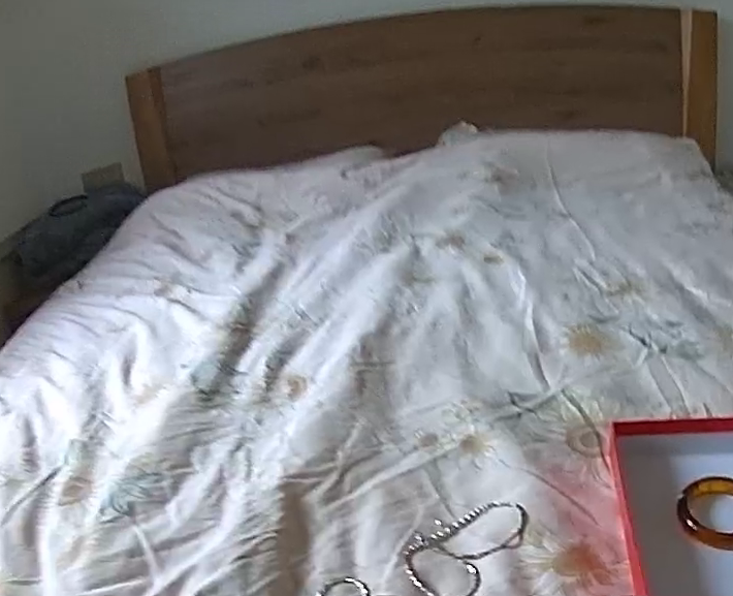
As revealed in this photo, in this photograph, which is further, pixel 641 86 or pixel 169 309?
pixel 641 86

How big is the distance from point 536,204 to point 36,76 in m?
1.773

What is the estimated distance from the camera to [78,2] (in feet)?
6.083

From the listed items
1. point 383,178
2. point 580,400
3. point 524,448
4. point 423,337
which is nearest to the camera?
point 524,448

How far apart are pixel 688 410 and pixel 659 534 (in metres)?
0.182

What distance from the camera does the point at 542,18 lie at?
1776 millimetres

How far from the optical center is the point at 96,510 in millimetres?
558

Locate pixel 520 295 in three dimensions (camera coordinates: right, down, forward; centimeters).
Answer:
(21.8, -0.5, 88.8)

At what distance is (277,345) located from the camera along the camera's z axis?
86.4cm

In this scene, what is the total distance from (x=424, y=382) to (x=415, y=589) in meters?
0.295

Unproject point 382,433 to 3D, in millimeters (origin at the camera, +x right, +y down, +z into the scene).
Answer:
(15, 132, 615)

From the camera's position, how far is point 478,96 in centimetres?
188.0

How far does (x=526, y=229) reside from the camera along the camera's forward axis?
118.2cm

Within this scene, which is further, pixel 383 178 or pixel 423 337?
pixel 383 178

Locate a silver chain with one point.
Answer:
(461, 543)

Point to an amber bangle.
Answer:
(727, 512)

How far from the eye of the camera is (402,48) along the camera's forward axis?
1855 millimetres

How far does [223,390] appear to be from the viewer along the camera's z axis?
2.490 feet

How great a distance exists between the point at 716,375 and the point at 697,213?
2.450 feet

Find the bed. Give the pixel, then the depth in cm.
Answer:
(312, 332), 88.9 cm
